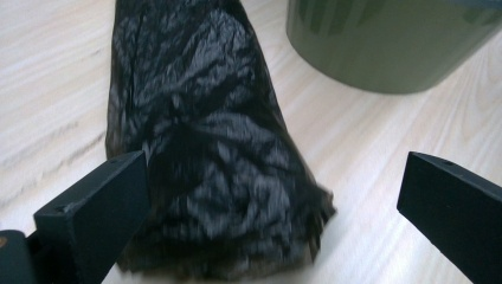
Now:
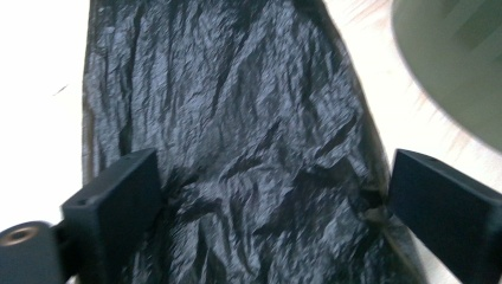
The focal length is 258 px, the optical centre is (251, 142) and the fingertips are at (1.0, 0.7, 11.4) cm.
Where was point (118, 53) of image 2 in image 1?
[131, 29]
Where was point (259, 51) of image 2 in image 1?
[207, 31]
